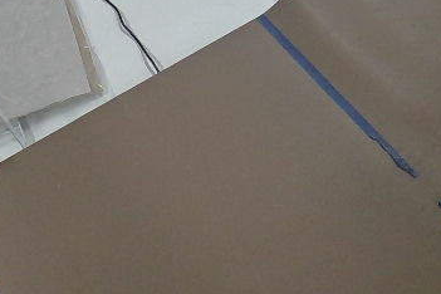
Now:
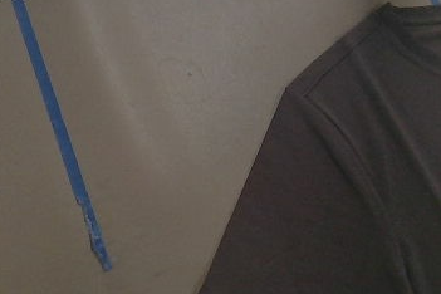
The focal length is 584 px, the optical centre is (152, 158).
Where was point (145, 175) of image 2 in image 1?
[413, 105]
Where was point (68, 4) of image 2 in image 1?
[300, 7]
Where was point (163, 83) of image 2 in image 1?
[397, 38]
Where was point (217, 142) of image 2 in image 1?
out of view
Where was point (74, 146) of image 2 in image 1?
[351, 101]
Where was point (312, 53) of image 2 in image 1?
out of view
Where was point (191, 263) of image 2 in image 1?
out of view
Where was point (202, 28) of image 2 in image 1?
out of view
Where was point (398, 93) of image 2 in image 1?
out of view
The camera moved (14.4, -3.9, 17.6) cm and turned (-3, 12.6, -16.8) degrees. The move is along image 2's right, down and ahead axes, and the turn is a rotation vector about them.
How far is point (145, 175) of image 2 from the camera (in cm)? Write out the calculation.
In image 1: (413, 105)
Lens distortion: small
Corrected for the turn = (413, 105) rotated by (3, -12.6, 16.8) degrees = (281, 134)
Shift in x = 281 − 145 = 136 px
Pixels from centre = 281 − 152 = 129 px
Depth = (focal length × move right − pixels from centre × move ahead) / shift = (584 × 14.4 − 129 × 17.6) / 136 = (8409.6 − 2270.4) / 136 = 6139.2 / 136 = 45.1 cm
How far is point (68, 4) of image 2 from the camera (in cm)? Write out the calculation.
In image 1: (300, 7)
Lens distortion: small
Corrected for the turn = (300, 7) rotated by (3, -12.6, 16.8) degrees = (212, 11)
Shift in x = 212 − 68 = 144 px
Pixels from centre = 212 − 152 = 60 px
Depth = (focal length × move right − pixels from centre × move ahead) / shift = (584 × 14.4 − 60 × 17.6) / 144 = (8409.6 − 1056) / 144 = 7353.6 / 144 = 51.1 cm
